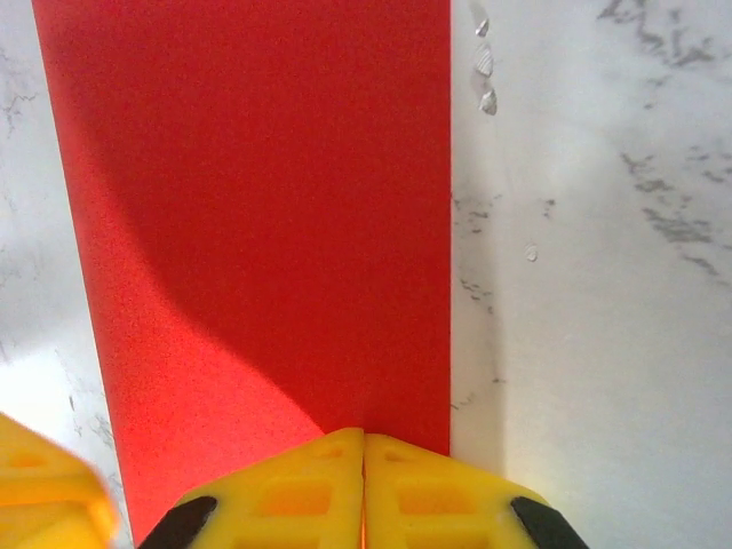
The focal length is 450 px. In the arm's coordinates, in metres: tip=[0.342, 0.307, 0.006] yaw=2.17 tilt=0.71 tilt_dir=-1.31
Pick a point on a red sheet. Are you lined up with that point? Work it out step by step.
Red sheet: at (255, 145)
Where the gripper would land if lowered straight down: (368, 452)
Offset right in the picture ≈ -0.028 m
Offset up in the picture ≈ 0.062 m
Picture right, in the arm's axes = (cos(yaw), sin(yaw)) = (cos(2.17), sin(2.17)) = (-0.564, 0.826)
Picture up, in the arm's axes = (-sin(yaw), cos(yaw)) = (-0.826, -0.564)
Move = offset right · picture right + offset up · picture up = -0.028 · (-0.564, 0.826) + 0.062 · (-0.826, -0.564) = (-0.035, -0.058) m
Target = tip + move = (0.342, 0.307) + (-0.035, -0.058) = (0.307, 0.249) m
Distance to move = √((-0.035)² + (-0.058)²) = 0.068 m
Lined up (within 0.02 m)? 0.068 ≥ 0.02, so no
